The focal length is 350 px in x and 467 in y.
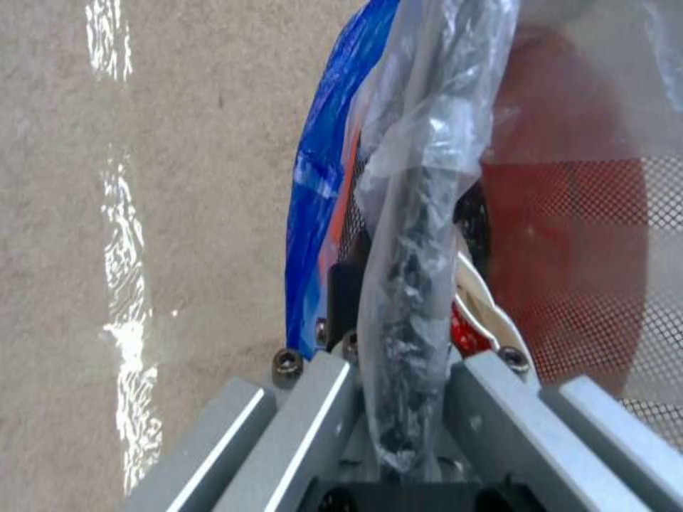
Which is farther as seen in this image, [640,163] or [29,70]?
[29,70]

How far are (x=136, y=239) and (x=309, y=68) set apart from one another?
274 mm

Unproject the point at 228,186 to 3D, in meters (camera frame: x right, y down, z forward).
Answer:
(-0.140, -0.063, 0.431)

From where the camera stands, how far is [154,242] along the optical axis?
400mm

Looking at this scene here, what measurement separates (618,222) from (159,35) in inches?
18.93

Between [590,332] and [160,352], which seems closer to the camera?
[590,332]

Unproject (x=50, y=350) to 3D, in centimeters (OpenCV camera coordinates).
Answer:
(-30.7, 7.6, 36.2)

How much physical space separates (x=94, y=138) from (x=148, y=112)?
62 mm

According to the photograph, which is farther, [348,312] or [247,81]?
[247,81]

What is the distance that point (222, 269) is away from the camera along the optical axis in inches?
16.54

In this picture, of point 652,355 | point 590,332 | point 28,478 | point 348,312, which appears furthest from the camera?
point 28,478

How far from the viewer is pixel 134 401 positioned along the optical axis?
0.381 meters

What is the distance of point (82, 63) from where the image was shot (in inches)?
15.55

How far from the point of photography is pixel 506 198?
25.6 cm

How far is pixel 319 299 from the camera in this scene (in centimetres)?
15.3

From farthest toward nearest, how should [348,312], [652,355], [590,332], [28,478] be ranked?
[28,478]
[590,332]
[652,355]
[348,312]

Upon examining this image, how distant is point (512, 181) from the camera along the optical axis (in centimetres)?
24.9

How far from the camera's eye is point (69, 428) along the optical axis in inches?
14.22

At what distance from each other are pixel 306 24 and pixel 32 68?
1.056 ft

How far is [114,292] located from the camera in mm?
384

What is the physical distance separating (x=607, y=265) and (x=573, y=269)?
0.064ft

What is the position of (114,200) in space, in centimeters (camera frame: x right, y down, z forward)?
(-25.9, -4.6, 39.2)

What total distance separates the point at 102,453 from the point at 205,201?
0.766 ft
